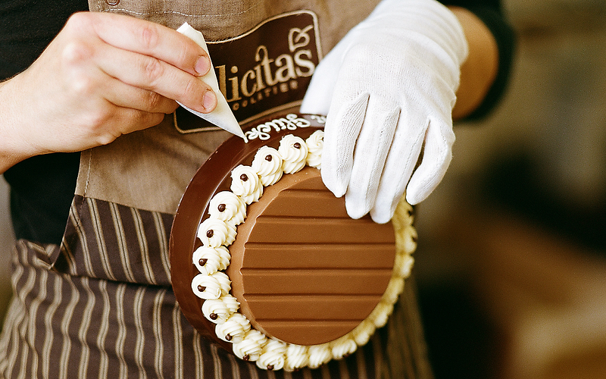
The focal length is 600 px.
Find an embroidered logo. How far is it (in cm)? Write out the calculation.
Pixel: (263, 68)
Edge pixels: (181, 132), (316, 26)
Apparent span = √((316 − 181)² + (132 − 26)²) = 172 px
Actual span ≈ 14.0 cm
Distance = focal length × actual span / apparent span = 600 × 14.0 / 172 = 48.8 cm
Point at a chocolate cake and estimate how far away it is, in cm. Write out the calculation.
Pixel: (284, 252)
Edge pixels: (216, 151), (352, 352)
Apparent span = √((352 − 216)² + (352 − 151)²) = 243 px
Actual span ≈ 17.8 cm
Distance = focal length × actual span / apparent span = 600 × 17.8 / 243 = 44.0 cm
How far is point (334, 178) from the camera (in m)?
0.426
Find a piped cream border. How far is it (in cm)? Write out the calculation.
Pixel: (289, 351)
Edge pixels: (219, 337), (412, 260)
Apparent span = √((412 − 219)² + (337 − 260)²) = 208 px
Actual span ≈ 16.1 cm
Distance = focal length × actual span / apparent span = 600 × 16.1 / 208 = 46.4 cm
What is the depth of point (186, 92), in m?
0.389
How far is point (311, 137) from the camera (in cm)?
44.8
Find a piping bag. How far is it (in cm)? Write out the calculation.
Pixel: (210, 79)
Edge pixels: (185, 23), (232, 133)
Apparent span = √((232 − 185)² + (133 − 23)²) = 120 px
Actual span ≈ 8.4 cm
Distance = focal length × actual span / apparent span = 600 × 8.4 / 120 = 42.0 cm
